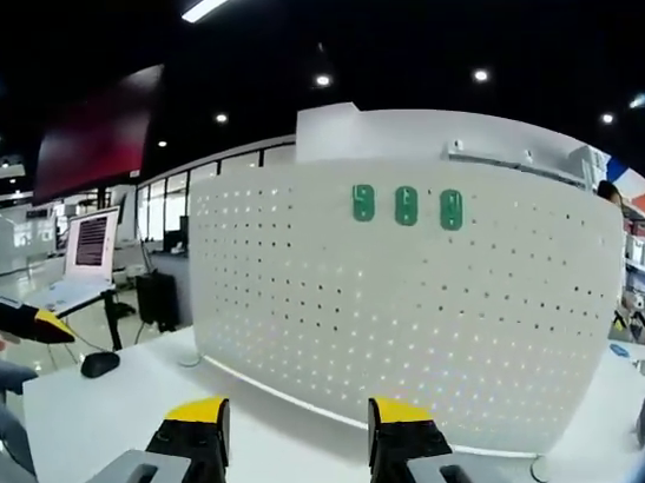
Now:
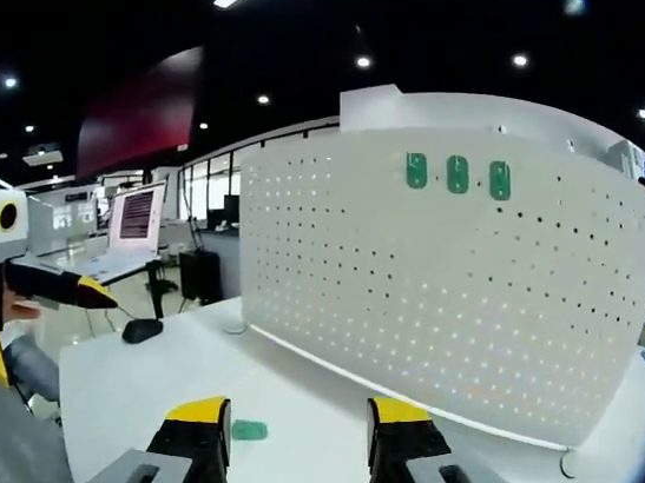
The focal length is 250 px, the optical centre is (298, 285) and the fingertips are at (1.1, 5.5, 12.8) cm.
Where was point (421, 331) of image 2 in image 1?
[372, 362]
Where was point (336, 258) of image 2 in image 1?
[284, 292]
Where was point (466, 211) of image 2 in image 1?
[415, 242]
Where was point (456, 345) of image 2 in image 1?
[409, 374]
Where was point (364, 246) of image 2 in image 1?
[311, 280]
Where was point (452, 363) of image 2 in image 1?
[406, 390]
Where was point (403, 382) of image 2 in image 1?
[358, 410]
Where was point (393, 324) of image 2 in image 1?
[343, 356]
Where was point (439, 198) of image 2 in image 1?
[387, 230]
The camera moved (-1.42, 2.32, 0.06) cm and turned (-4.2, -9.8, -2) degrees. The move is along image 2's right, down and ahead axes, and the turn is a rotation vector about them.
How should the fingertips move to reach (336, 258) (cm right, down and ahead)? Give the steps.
Same point in image 1: (284, 292)
Lens distortion: small
With the camera's turn undone = (284, 292) rotated by (4.2, 9.8, 2) degrees = (327, 274)
Shift in y = 274 − 258 = 16 px
Pixels from centre = 274 − 285 = -11 px
Depth = (focal length × move down − pixels from centre × move ahead) / shift = (250 × 2.32 − (-11) × 0.06) / 16 = (580 − (-0.66)) / 16 = 580.66 / 16 = 36.3 cm
Right of the camera = (x − centre x) × depth / focal length = (336 − 298) × 36.3 / 250 = 5.5 cm
Down from the camera = (y − centre y) × depth / focal length = (258 − 285) × 36.3 / 250 = -3.9 cm
Offset = (right, down, depth) − fingertips = (5.5, -3.9, 36.3) − (1.1, 5.5, 12.8) = (4.4, -9.4, 23.5) cm
Would closing now pinch that exact spot? no
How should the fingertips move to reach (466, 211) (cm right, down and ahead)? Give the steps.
Same point in image 1: (415, 242)
Lens distortion: too large to triangulate
Estimated depth ≈ 22.2 cm
Right of the camera ≈ 18.5 cm
Down from the camera ≈ -8.2 cm
Offset = (right, down, depth) − fingertips = (18.5, -8.2, 22.2) − (1.1, 5.5, 12.8) = (17.4, -13.7, 9.4) cm
Would closing now pinch that exact spot? no
